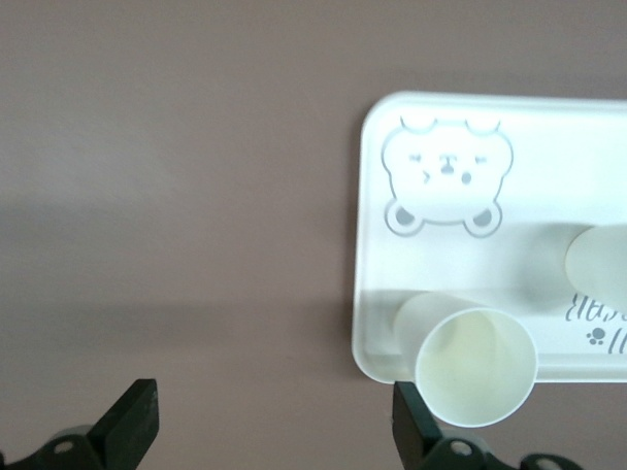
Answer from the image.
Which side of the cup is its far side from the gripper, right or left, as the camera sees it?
right
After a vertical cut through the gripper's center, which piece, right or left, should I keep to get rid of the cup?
left
